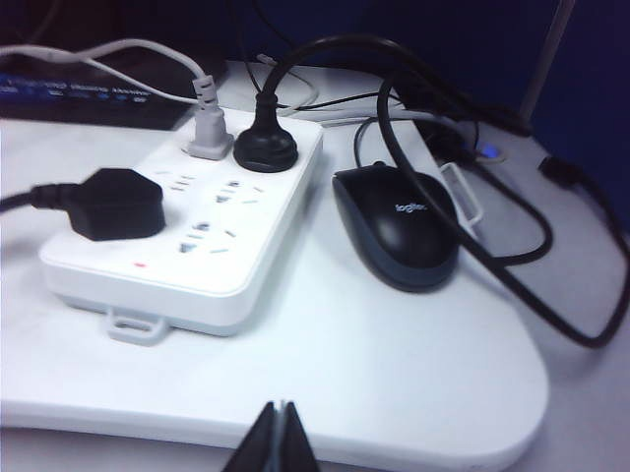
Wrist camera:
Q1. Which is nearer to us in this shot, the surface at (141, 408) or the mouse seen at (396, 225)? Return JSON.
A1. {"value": "surface at (141, 408)"}

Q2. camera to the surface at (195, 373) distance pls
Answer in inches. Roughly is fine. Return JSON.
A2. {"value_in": 7}

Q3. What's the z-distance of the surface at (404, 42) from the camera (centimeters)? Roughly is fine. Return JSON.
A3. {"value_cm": 57}

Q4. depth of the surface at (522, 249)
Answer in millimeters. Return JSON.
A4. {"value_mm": 378}

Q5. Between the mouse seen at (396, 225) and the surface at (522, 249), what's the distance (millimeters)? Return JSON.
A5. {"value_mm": 196}

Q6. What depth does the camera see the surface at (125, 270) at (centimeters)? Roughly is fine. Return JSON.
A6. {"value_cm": 18}

